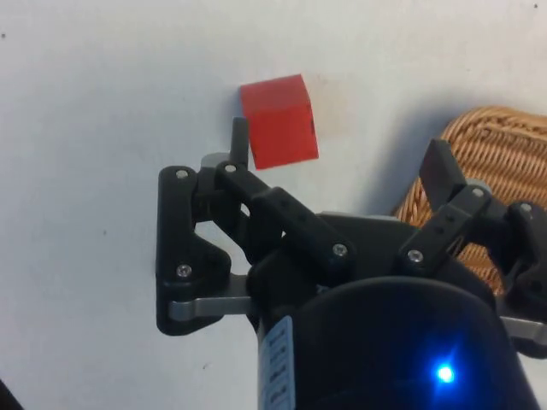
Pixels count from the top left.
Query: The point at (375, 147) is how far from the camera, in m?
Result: 0.453 meters.
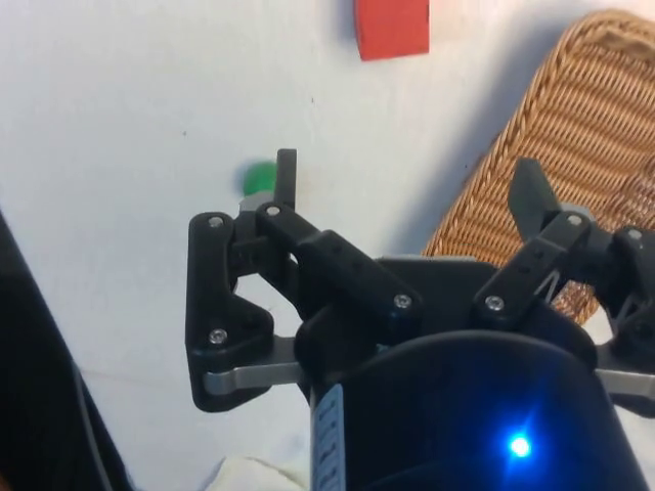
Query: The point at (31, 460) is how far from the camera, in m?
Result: 1.216 meters.
